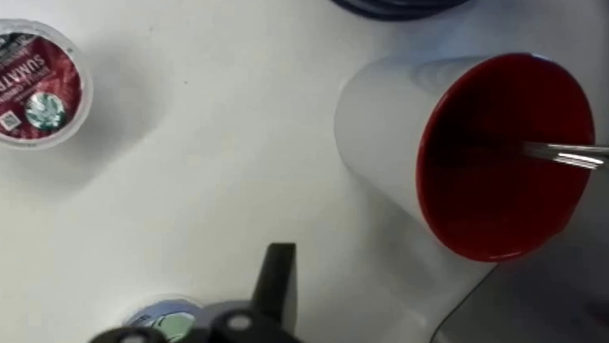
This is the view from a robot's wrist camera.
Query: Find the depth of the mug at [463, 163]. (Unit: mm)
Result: It's about 320 millimetres away.
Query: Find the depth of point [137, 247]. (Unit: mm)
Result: It's about 313 millimetres away.
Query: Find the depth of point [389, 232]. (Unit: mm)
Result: It's about 362 millimetres away.
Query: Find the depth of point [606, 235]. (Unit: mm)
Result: It's about 355 millimetres away.
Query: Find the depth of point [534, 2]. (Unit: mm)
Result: It's about 356 millimetres away.
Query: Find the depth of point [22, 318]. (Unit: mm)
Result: It's about 302 millimetres away.
